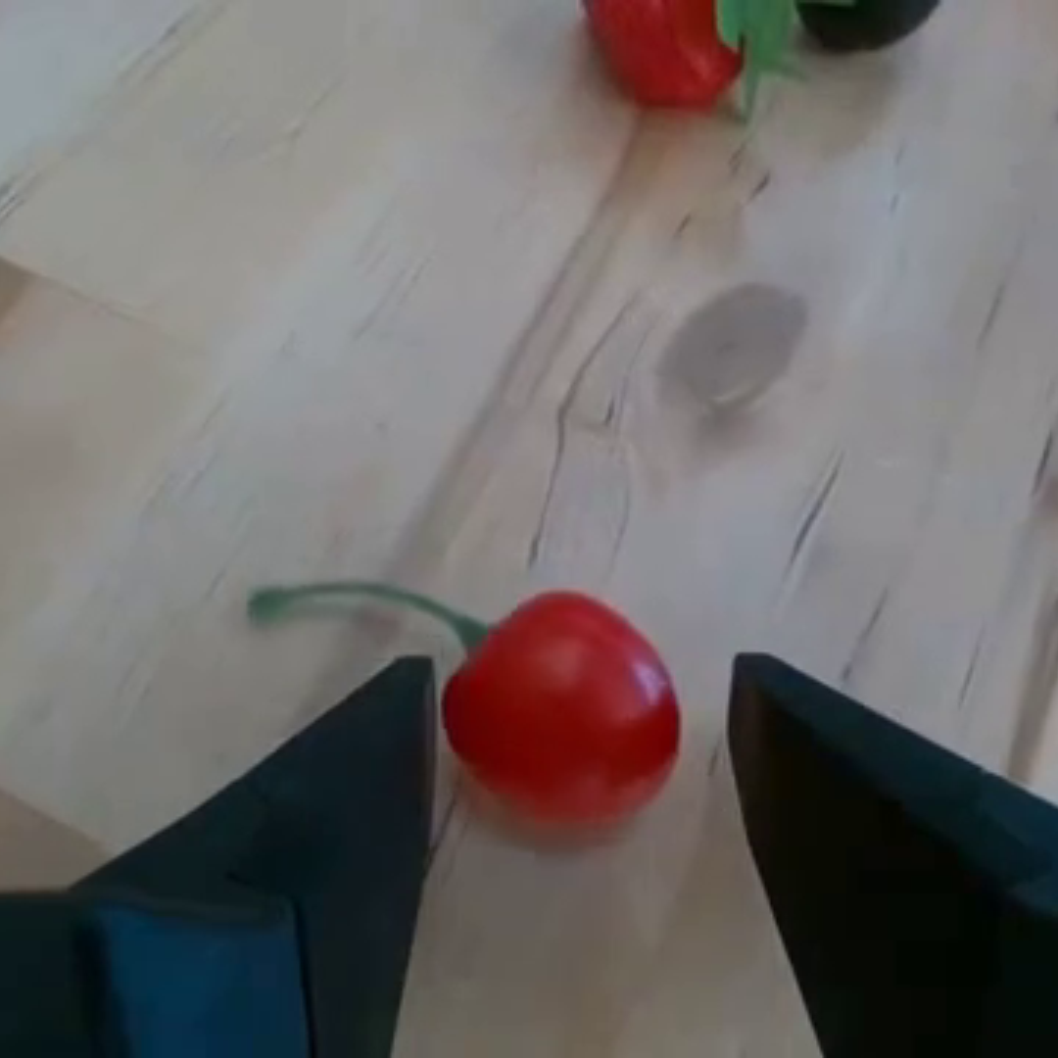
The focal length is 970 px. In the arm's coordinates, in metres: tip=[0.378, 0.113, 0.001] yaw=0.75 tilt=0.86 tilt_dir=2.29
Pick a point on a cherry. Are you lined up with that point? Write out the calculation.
Cherry: pixel (559, 700)
Spot straight below the gripper: (595, 698)
Error right in the picture ≈ -0.005 m
Error up in the picture ≈ -0.004 m
Picture right, in the arm's axes = (cos(yaw), sin(yaw)) = (cos(0.75), sin(0.75)) = (0.732, 0.682)
Picture up, in the arm's axes = (-sin(yaw), cos(yaw)) = (-0.682, 0.732)
Move = error right * picture right + error up * picture up = -0.005 * (0.732, 0.682) + (-0.004) * (-0.682, 0.732) = (-0.001, -0.006) m
Target = tip + move = (0.378, 0.113) + (-0.001, -0.006) = (0.377, 0.107) m
Distance to move = sqrt((-0.001)^2 + (-0.006)^2) = 0.006 m
Lined up (within 0.02 m)? 0.006 < 0.02, so yes
